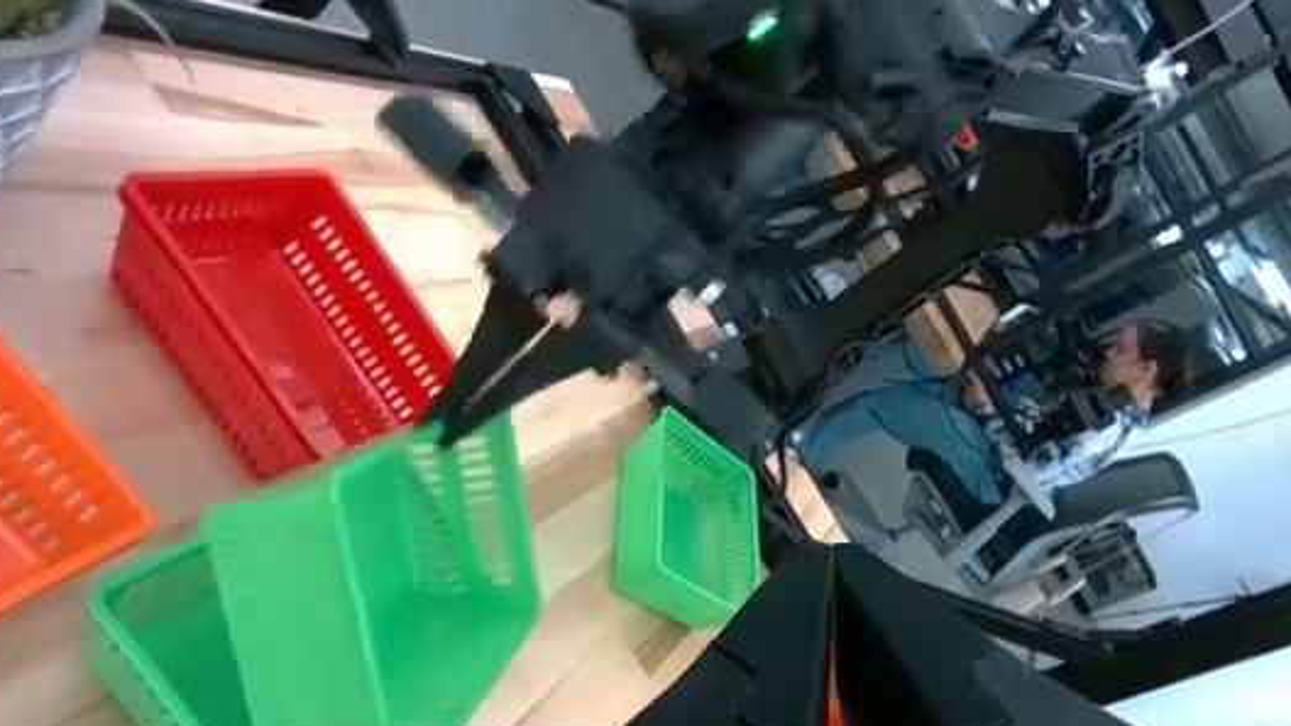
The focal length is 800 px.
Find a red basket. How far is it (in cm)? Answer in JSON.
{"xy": [253, 275], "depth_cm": 43.5}
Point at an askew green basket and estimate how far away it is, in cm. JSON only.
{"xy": [688, 553], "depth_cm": 65.7}
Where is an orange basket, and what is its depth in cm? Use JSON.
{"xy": [52, 509], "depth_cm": 29.3}
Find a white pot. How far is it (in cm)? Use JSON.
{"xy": [15, 69], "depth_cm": 26.9}
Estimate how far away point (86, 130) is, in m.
0.403
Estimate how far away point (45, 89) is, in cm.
29.0
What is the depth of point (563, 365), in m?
0.310
